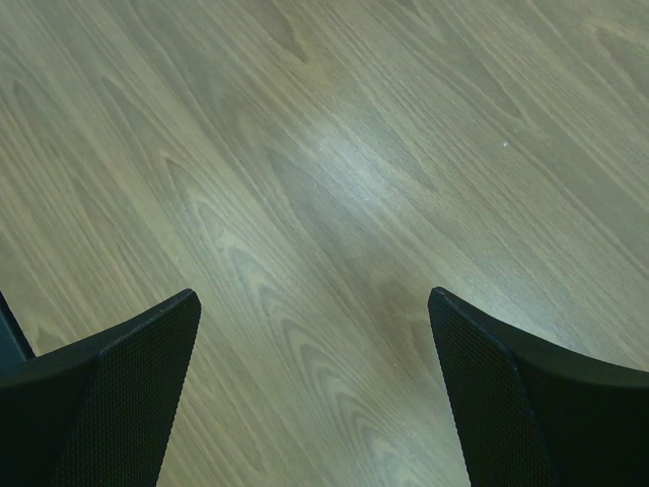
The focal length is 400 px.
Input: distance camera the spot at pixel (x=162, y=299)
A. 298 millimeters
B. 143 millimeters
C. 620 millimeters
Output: A.
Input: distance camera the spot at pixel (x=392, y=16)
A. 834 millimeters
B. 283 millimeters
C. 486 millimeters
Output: B.
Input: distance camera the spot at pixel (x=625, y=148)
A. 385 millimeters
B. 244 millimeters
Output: B.
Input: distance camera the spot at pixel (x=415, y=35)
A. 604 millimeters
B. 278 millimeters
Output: B.
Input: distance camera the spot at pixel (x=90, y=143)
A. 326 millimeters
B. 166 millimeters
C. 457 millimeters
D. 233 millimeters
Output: A.
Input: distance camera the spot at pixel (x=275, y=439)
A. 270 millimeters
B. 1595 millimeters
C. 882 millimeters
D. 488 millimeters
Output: A.
